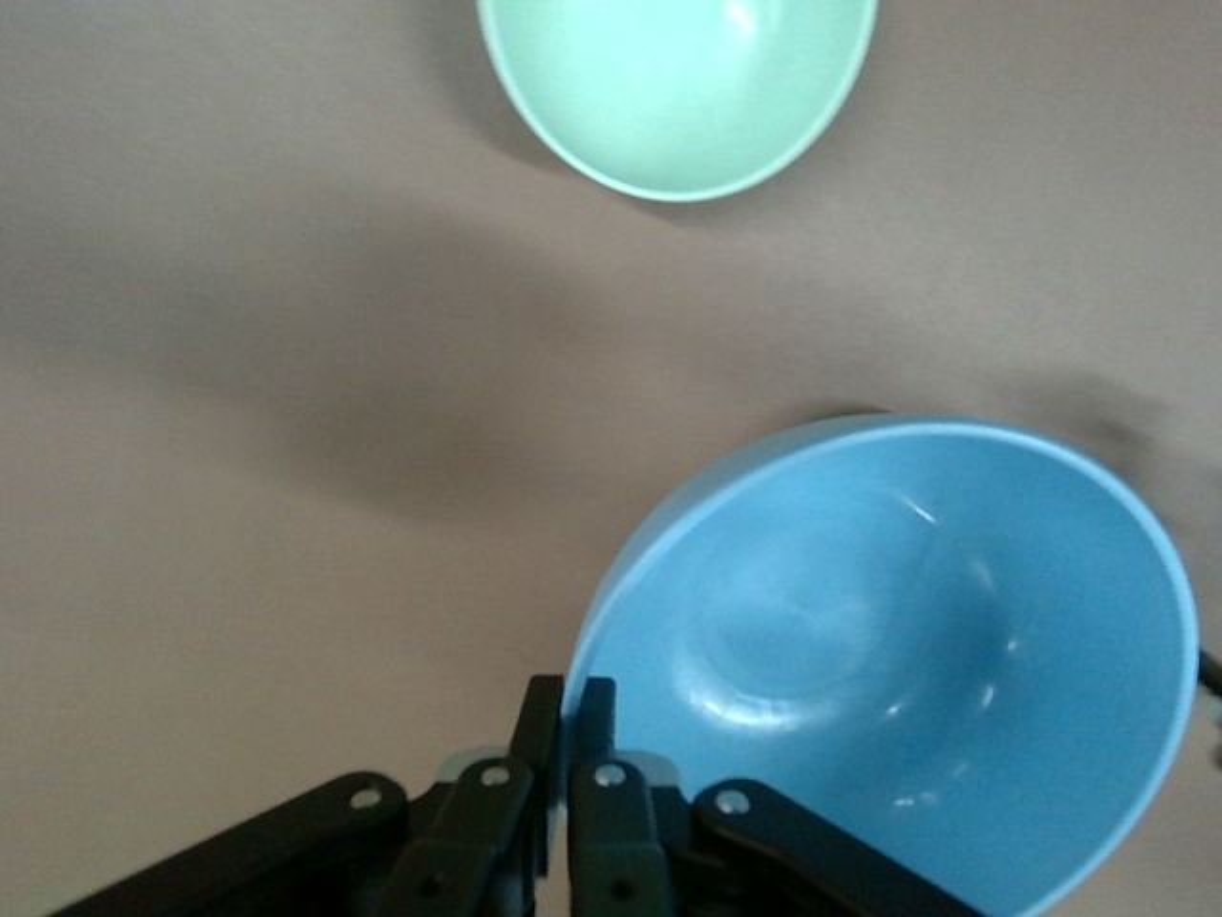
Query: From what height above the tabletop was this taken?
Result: 0.336 metres
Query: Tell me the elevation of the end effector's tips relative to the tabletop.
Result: 0.206 metres
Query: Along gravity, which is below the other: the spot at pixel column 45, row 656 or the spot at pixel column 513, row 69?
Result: The spot at pixel column 45, row 656
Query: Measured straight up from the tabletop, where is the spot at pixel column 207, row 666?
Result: 0.000 metres
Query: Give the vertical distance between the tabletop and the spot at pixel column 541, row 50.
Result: 0.027 metres
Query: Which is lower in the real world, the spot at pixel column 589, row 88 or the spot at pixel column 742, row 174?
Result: The spot at pixel column 589, row 88
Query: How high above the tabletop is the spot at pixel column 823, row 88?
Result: 0.050 metres
